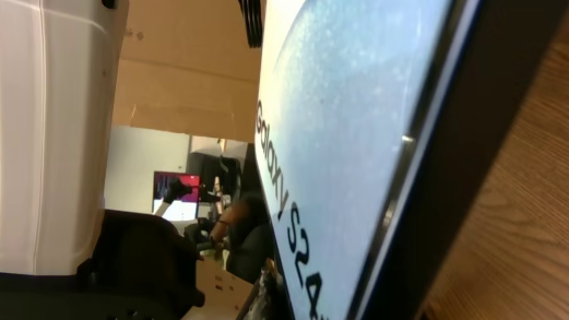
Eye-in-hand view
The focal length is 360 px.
Q: So how far away from us is point (177, 12) in this picture, in mm? Answer in a sentence.
A: The estimated depth of point (177, 12) from the camera is 724 mm.
Q: So how far away from us is point (146, 170) in this picture, in mm? Answer in a sentence.
A: The estimated depth of point (146, 170) from the camera is 3578 mm.
Q: So how far away from us is point (168, 97) in this picture, in mm? Answer in a sentence.
A: The estimated depth of point (168, 97) from the camera is 791 mm.
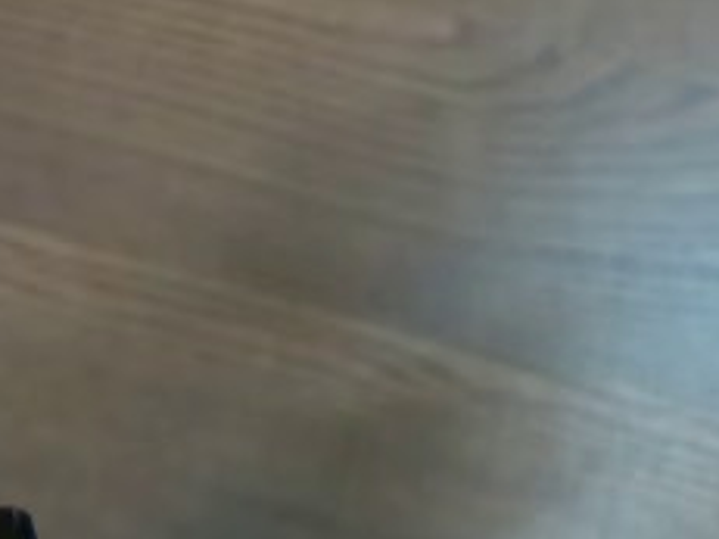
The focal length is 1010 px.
Q: So how far away from us is point (533, 372) in this picture, in mm? Answer in a sentence.
A: The estimated depth of point (533, 372) from the camera is 380 mm.
Q: So how far away from us is point (633, 506) in this picture, in mm? Answer in a sentence.
A: The estimated depth of point (633, 506) from the camera is 373 mm.
Q: So how far away from us is point (465, 4) in this picture, in mm? Answer in a sentence.
A: The estimated depth of point (465, 4) from the camera is 390 mm.
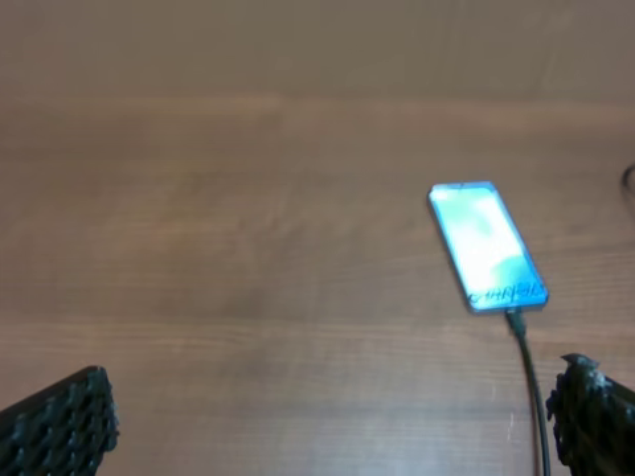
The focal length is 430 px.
Q: So how far away from us is point (148, 273) in this picture, in mm? Answer in a sentence.
A: The estimated depth of point (148, 273) from the camera is 417 mm.
Q: So how far away from us is point (37, 79) in this picture, in mm? Answer in a sentence.
A: The estimated depth of point (37, 79) from the camera is 606 mm.
Q: So how far away from us is point (529, 126) in this picture, in mm? Answer in a sentence.
A: The estimated depth of point (529, 126) from the camera is 579 mm.
